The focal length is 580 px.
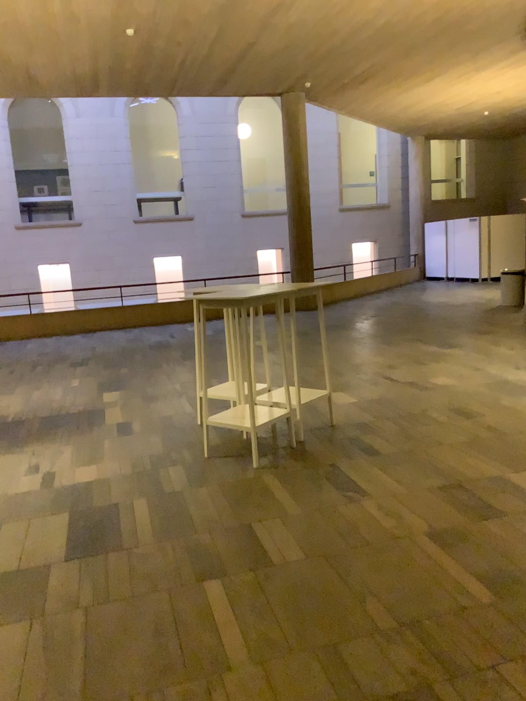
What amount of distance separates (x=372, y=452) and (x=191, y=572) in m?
1.79

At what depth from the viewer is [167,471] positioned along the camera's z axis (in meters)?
4.01

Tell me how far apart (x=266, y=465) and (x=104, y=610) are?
1691 millimetres

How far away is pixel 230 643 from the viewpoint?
2.19 m

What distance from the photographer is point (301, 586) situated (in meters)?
2.54

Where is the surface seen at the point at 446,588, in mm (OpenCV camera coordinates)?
(775, 1033, 2439)

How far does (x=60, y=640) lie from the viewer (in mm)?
2281

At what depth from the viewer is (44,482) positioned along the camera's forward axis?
3.97 m

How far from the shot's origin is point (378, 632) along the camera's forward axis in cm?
220

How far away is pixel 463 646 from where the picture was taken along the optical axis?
6.88 ft

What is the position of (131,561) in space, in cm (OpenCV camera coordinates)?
(-64, 107, 285)

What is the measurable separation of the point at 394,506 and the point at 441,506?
25cm

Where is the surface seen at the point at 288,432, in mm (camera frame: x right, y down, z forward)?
(199, 691, 4469)

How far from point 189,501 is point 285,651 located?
1.48 m

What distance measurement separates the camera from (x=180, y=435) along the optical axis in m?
4.72

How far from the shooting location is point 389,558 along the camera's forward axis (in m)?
2.71

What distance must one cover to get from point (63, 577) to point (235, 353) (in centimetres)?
207
